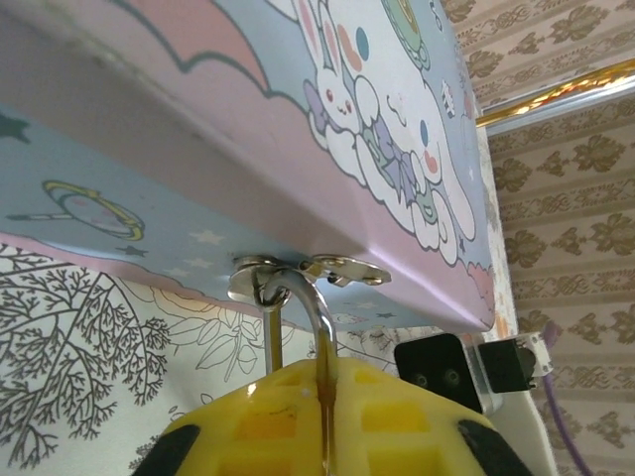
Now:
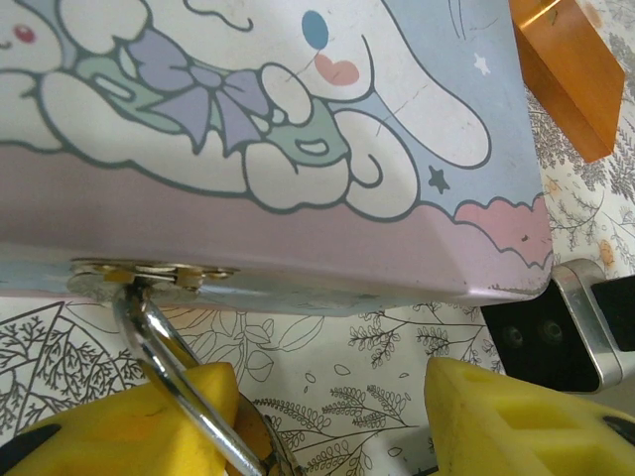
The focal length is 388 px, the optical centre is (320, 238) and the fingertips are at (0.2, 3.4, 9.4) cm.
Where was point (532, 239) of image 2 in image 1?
[489, 293]
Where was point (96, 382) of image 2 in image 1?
[124, 344]
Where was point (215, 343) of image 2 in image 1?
[219, 331]
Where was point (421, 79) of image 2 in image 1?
[454, 177]
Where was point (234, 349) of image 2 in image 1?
[231, 339]
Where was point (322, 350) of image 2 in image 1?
[290, 356]
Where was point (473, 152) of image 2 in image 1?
[470, 230]
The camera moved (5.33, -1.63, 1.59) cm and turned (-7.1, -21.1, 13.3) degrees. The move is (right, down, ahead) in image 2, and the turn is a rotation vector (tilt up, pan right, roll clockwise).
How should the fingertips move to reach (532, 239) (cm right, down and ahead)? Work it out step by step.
Match in image 1: (489, 293)
Lens distortion: small
Without the rotation = (489, 293) rotated by (7.1, 21.1, -13.3) degrees = (706, 182)
Disparity in x = 706 − 532 = 174 px
Pixels from centre = 706 − 320 = 386 px
Depth = (focal length × move right − pixels from centre × move ahead) ÷ disparity = (388 × 5.33 − 386 × 1.59) ÷ 174 = (2068.04 − 613.74) ÷ 174 = 1454.3 ÷ 174 = 8.4 cm
Right of the camera = (x − centre x) × depth ÷ focal length = (532 − 320) × 8.4 ÷ 388 = 4.6 cm
Down from the camera = (y − centre y) × depth ÷ focal length = (239 − 238) × 8.4 ÷ 388 = 0.0 cm
Offset = (right, down, depth) − fingertips = (4.6, 0.0, 8.4) − (0.2, 3.4, 9.4) = (4.4, -3.4, -1.0) cm
Between the fingers? no
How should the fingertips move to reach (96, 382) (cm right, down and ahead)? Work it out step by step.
Match in image 1: (124, 344)
Lens distortion: small
Without the rotation = (124, 344) rotated by (7.1, 21.1, -13.3) degrees = (303, 308)
Disparity in x = 303 − 96 = 207 px
Pixels from centre = 303 − 320 = -17 px
Depth = (focal length × move right − pixels from centre × move ahead) ÷ disparity = (388 × 5.33 − (-17) × 1.59) ÷ 207 = (2068.04 − (-27.03)) ÷ 207 = 2095.07 ÷ 207 = 10.1 cm
Right of the camera = (x − centre x) × depth ÷ focal length = (96 − 320) × 10.1 ÷ 388 = -5.8 cm
Down from the camera = (y − centre y) × depth ÷ focal length = (382 − 238) × 10.1 ÷ 388 = 3.7 cm
Offset = (right, down, depth) − fingertips = (-5.8, 3.7, 10.1) − (0.2, 3.4, 9.4) = (-6.0, 0.3, 0.7) cm
Between the fingers? no
